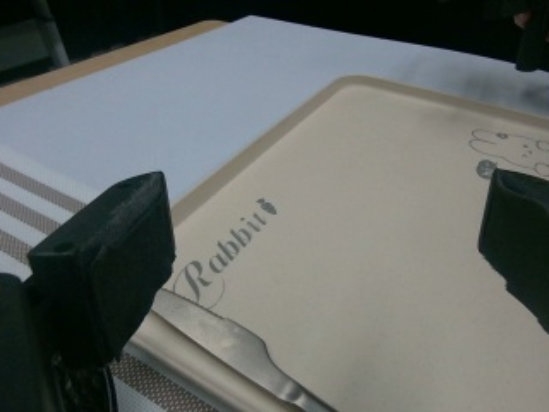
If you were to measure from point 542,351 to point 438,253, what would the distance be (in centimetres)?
7.7

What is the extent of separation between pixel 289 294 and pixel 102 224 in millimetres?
153

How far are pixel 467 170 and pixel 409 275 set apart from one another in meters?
0.14

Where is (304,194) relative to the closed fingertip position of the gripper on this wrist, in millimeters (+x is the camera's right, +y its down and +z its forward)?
(10, -4, 174)

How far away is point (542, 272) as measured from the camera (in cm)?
7.3

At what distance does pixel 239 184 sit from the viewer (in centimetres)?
29.0

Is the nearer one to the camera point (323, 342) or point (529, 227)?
point (529, 227)

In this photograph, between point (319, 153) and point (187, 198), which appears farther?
point (319, 153)

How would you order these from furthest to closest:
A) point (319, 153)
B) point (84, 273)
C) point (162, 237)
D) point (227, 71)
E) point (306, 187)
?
point (227, 71), point (319, 153), point (306, 187), point (162, 237), point (84, 273)

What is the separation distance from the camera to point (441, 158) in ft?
1.05

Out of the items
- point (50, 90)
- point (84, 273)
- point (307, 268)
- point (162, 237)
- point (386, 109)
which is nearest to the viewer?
point (84, 273)

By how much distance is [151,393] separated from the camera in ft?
0.57

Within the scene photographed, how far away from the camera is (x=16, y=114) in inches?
15.15

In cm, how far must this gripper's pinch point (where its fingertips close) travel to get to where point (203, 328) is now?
12.3

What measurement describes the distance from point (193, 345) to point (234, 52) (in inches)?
18.18

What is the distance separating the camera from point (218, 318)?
0.659 ft

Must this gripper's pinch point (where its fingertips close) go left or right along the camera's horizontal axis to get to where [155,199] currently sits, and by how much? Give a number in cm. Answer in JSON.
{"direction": "left", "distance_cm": 4.0}

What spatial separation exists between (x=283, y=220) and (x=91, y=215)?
0.19 m

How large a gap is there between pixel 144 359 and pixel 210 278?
0.05 m

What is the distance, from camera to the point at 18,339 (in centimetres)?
5.4

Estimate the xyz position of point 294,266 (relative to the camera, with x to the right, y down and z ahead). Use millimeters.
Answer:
(12, 37, 228)

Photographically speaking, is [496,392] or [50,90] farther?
[50,90]

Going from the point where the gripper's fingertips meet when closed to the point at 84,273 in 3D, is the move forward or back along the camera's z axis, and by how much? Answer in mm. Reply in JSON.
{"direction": "back", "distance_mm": 43}

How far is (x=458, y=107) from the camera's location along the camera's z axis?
0.39 meters

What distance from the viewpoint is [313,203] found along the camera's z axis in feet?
0.90

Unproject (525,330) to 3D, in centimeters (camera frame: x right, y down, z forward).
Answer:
(13.6, 6.8, 19.1)

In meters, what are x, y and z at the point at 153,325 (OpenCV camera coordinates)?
(-0.062, 0.062, 0.197)
